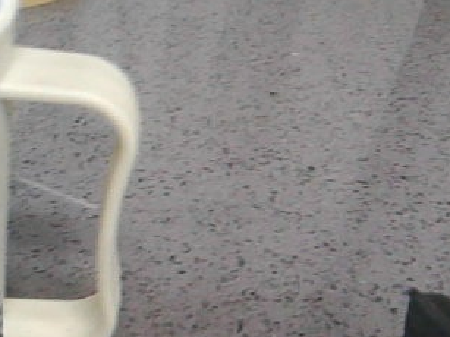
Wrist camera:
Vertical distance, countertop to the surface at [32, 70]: 85 mm
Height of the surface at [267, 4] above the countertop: 0 mm
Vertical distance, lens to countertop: 152 mm
